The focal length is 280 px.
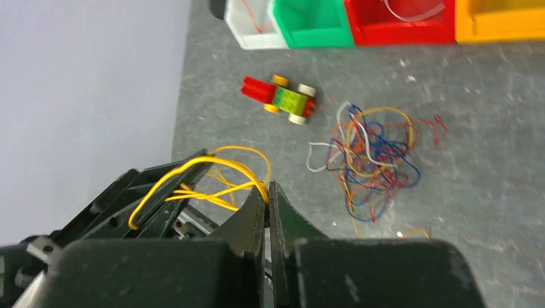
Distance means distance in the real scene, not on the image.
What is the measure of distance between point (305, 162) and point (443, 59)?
0.793ft

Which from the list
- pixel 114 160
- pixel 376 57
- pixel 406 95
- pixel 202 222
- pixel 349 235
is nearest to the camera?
pixel 406 95

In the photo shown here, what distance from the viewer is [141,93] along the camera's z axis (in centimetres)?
78.3

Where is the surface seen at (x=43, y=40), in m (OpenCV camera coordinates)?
(-0.497, -0.247, 0.609)

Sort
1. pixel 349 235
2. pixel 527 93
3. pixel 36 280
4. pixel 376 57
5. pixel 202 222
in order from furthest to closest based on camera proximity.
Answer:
pixel 202 222
pixel 349 235
pixel 376 57
pixel 527 93
pixel 36 280

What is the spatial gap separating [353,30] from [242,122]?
29.7 cm

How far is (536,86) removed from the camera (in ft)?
0.93

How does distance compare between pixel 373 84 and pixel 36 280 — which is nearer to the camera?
pixel 36 280

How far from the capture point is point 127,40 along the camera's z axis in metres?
0.72

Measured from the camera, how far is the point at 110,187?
23.8cm

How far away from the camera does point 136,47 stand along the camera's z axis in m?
0.74

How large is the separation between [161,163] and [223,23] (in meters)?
0.47

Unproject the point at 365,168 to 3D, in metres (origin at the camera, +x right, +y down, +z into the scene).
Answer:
(0.133, 0.021, 0.405)

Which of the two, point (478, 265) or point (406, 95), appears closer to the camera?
point (478, 265)

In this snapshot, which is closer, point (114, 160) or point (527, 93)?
point (527, 93)

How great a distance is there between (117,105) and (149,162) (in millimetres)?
188

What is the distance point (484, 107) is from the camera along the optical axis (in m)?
0.31

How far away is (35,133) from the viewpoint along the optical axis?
64.0cm

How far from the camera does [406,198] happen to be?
0.37 meters

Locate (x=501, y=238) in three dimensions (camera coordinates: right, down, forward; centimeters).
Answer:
(24.4, 9.0, 29.9)

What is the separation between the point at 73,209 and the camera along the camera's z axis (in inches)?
28.89

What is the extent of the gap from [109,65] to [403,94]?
2.260ft

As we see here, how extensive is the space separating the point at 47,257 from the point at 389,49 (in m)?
0.42
